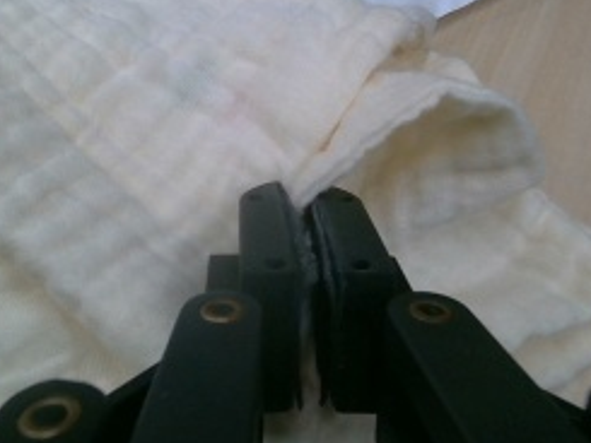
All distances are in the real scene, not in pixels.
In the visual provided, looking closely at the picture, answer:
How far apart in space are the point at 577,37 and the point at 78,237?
0.514ft

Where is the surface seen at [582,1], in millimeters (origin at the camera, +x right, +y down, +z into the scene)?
(92, -71, 173)

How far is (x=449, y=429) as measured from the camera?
5.6cm

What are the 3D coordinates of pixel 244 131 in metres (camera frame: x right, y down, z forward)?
(-0.010, -0.018, 0.104)

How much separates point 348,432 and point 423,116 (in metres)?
0.06

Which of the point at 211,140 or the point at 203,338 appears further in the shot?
the point at 211,140

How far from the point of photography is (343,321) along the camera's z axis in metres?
0.08

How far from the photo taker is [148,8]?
128 millimetres

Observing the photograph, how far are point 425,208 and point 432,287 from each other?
1.6 cm

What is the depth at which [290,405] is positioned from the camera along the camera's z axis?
0.08 m

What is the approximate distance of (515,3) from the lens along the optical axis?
167mm

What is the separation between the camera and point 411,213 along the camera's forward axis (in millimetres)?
102

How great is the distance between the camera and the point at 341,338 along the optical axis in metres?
0.08

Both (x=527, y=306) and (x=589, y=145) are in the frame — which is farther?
(x=589, y=145)

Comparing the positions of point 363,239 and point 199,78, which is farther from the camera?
point 199,78

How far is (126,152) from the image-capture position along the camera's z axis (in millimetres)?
98

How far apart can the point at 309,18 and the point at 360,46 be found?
17 mm

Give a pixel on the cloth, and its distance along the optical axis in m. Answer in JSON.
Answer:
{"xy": [97, 123], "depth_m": 0.102}
